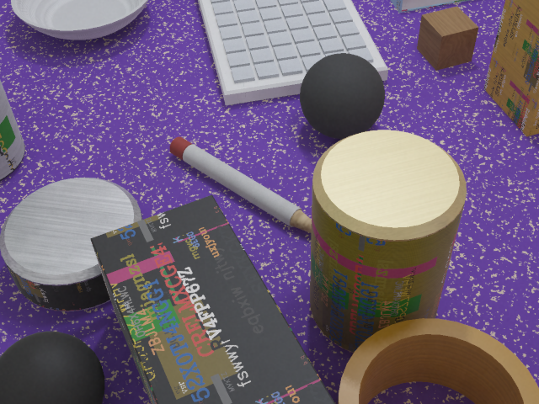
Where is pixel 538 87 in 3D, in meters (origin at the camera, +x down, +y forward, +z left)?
(-0.079, 0.491, -0.184)

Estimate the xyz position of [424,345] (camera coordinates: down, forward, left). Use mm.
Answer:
(73, 364, -79)

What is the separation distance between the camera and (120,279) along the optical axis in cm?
35.8

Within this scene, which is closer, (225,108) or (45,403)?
(45,403)

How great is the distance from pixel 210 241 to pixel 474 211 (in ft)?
0.640

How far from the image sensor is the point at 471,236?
46.0cm

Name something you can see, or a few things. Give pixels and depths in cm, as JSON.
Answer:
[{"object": "cube", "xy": [447, 38], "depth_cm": 55.7}, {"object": "can", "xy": [381, 232], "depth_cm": 32.4}]

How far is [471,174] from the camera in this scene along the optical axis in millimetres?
497

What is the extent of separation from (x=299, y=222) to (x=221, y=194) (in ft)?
0.212

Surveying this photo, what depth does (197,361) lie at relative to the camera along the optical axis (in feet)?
1.067

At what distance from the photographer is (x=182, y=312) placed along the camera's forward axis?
343 mm

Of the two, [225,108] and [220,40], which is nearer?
[225,108]

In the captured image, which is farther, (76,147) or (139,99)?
(139,99)

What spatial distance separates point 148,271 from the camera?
0.361 meters

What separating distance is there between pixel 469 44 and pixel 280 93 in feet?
0.516

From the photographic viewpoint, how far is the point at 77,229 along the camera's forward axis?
16.82 inches

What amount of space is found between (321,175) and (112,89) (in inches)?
11.12

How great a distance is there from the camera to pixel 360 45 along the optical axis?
57.5cm
